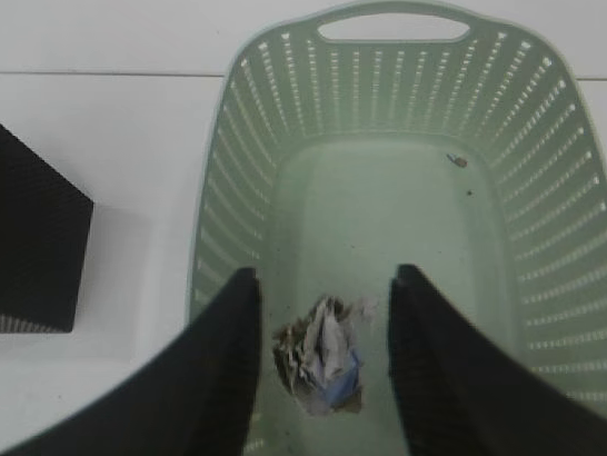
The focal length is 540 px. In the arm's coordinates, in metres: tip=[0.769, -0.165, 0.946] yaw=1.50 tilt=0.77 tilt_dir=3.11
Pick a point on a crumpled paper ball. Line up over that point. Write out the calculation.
Crumpled paper ball: pixel (320, 367)
Going straight down, the gripper lands at: (330, 326)
Error right in the picture ≈ -0.005 m
Error up in the picture ≈ -0.018 m
Picture right, in the arm's axes = (cos(yaw), sin(yaw)) = (cos(1.50), sin(1.50)) = (0.071, 0.997)
Picture up, in the arm's axes = (-sin(yaw), cos(yaw)) = (-0.997, 0.071)
Move = error right × picture right + error up × picture up = -0.005 × (0.071, 0.997) + (-0.018) × (-0.997, 0.071) = (0.018, -0.006) m
Target = tip + move = (0.769, -0.165) + (0.018, -0.006) = (0.787, -0.171) m
Distance to move = √(0.018² + (-0.006)²) = 0.019 m
Lined up already (within 0.02 m)? 0.019 < 0.02, so yes
